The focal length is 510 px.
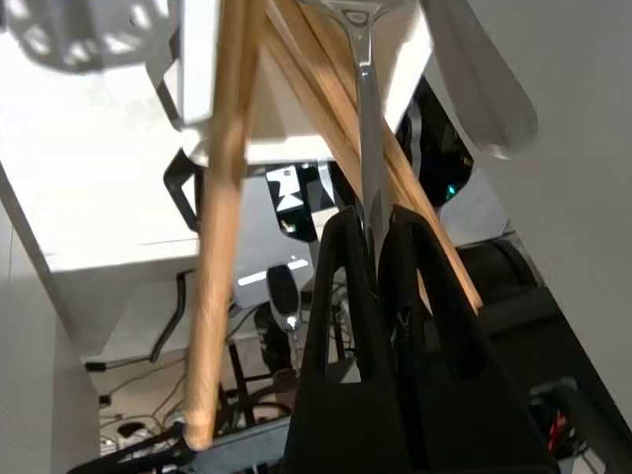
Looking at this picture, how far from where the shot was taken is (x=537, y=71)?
0.627ft

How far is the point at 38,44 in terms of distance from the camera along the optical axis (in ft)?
2.44

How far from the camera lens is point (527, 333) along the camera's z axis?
0.43 m

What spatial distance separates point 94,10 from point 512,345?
2.278 feet

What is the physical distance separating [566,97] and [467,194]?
2.282 feet

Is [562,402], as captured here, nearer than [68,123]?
Yes

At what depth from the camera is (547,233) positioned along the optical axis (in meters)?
0.20

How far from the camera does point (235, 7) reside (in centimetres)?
14.3

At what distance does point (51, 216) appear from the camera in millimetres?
1014

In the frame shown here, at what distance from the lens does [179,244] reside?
119.2 centimetres

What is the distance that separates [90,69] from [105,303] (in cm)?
69.0

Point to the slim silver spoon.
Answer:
(363,136)

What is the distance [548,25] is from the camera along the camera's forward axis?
18.1cm

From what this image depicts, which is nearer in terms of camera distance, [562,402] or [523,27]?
[523,27]

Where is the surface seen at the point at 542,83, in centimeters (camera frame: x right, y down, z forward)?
(8.6, -5.8, 19.0)

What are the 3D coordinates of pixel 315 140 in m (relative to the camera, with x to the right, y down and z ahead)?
(0.000, -0.035, 0.186)

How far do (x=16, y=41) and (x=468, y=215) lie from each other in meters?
0.76

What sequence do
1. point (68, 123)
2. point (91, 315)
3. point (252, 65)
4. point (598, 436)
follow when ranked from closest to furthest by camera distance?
point (252, 65) → point (598, 436) → point (68, 123) → point (91, 315)
